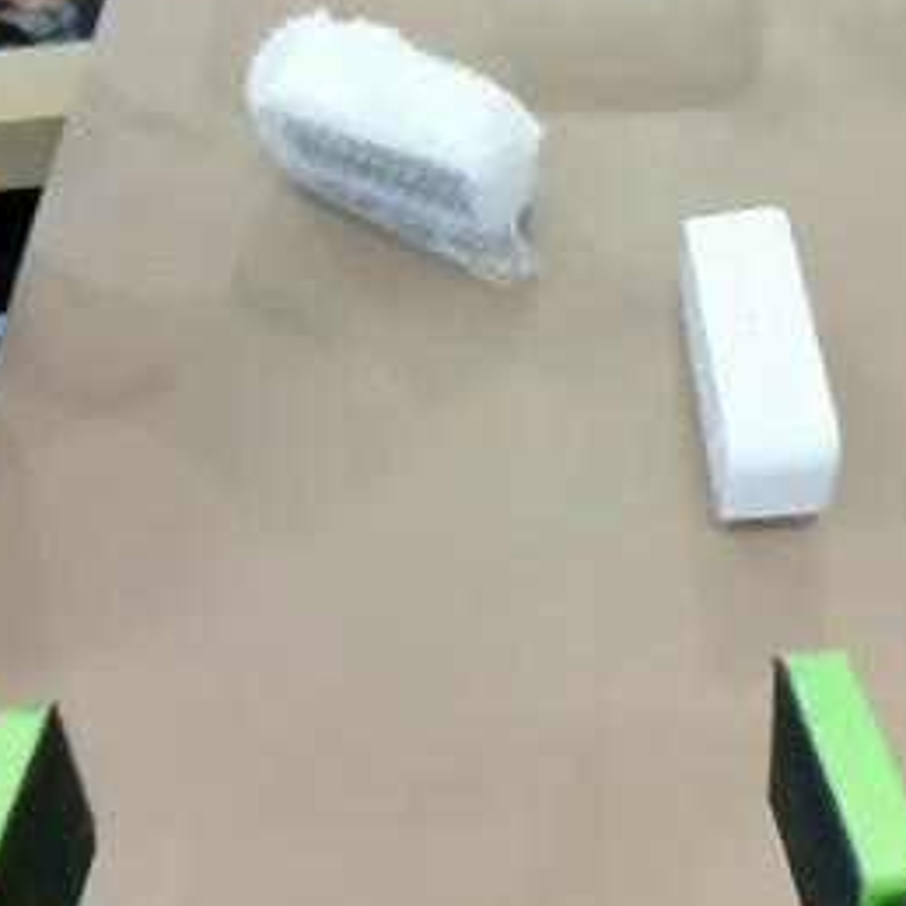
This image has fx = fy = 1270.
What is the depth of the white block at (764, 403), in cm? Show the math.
True span ≈ 13.7 cm
Edges: (733, 215), (784, 515)
Apparent span = sqrt((784 - 733)^2 + (515 - 215)^2) = 304 px
Distance = focal length * true span / apparent span = 1270 * 13.7 / 304 = 57.2 cm
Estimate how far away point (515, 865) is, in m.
0.482
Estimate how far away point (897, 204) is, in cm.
64.7
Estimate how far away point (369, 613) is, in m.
0.552
